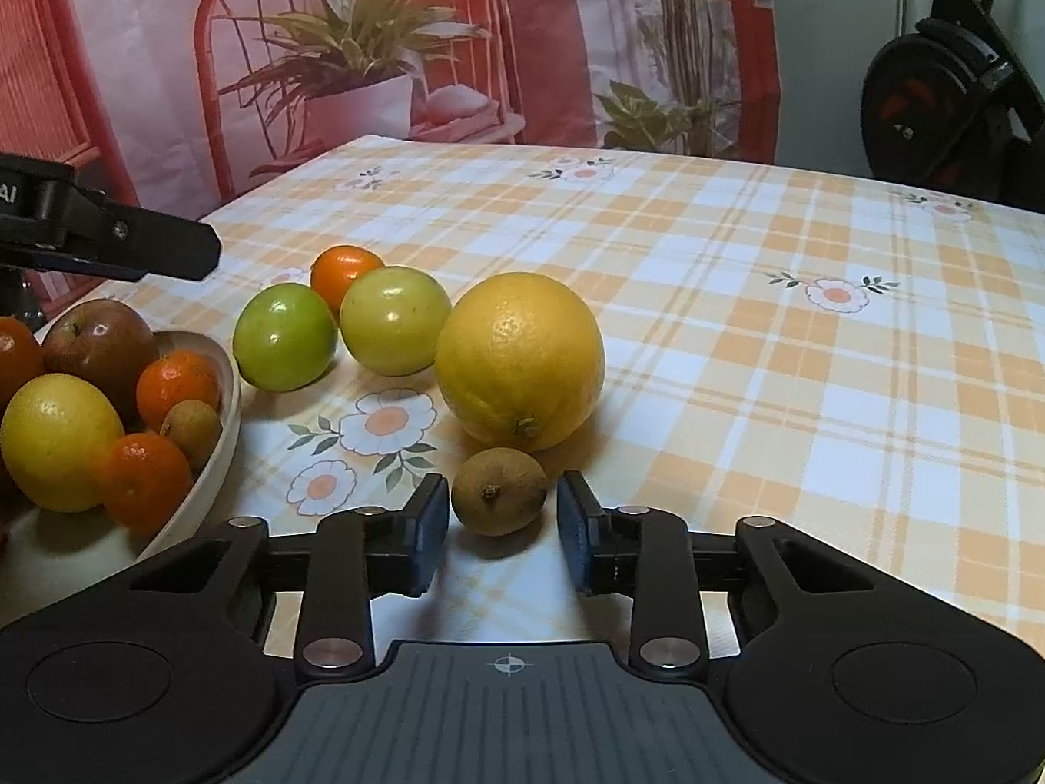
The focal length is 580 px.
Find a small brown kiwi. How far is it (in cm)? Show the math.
Location: (500, 487)
Endpoints: (455, 477), (541, 507)
Apparent size = √((541 − 455)² + (507 − 477)²) = 91 px
Actual size ≈ 2.4 cm
Distance from the camera = focal length × actual size / apparent size = 580 × 2.4 / 91 = 15.3 cm
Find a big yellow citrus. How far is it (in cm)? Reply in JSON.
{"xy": [522, 352], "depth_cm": 16.6}
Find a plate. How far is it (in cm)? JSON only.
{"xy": [52, 557], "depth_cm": 17.1}
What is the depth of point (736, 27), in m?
0.77
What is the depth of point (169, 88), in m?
0.56
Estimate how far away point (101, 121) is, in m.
0.54
